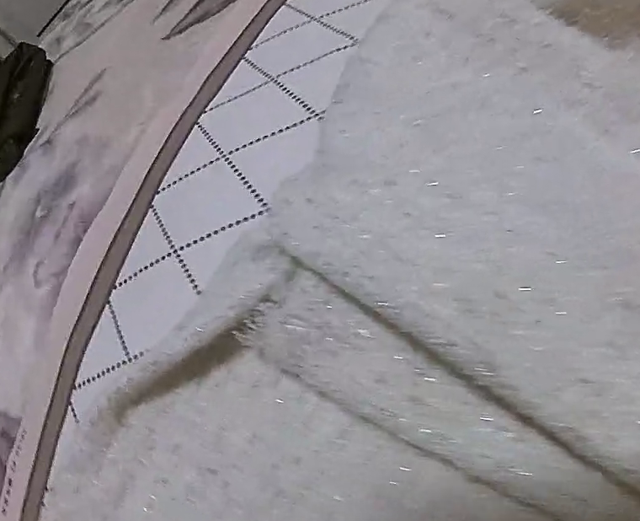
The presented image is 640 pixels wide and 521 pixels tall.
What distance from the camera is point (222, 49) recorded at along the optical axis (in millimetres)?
408

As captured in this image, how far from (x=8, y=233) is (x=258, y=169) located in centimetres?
30.9

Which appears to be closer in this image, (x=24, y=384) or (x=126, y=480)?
(x=126, y=480)

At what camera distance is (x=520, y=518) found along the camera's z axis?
16.2cm

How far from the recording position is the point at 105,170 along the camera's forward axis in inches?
15.66

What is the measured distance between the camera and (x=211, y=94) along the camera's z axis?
376mm

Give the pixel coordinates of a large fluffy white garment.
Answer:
(609, 284)

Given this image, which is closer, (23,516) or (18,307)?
(23,516)

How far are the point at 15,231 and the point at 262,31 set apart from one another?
285 millimetres

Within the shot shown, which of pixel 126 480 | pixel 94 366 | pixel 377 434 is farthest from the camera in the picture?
pixel 94 366

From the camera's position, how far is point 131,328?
0.296 metres

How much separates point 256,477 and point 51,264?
26.4 centimetres

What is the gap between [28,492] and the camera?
11.22 inches

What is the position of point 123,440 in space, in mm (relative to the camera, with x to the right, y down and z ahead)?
(-108, 87, 252)

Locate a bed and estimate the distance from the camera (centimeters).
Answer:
(272, 90), 34.5 centimeters

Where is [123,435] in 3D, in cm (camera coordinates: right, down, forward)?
(-10.8, 8.5, 25.2)

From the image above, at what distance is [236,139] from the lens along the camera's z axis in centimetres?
33.4

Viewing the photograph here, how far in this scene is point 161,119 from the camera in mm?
393

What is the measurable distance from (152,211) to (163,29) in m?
0.279
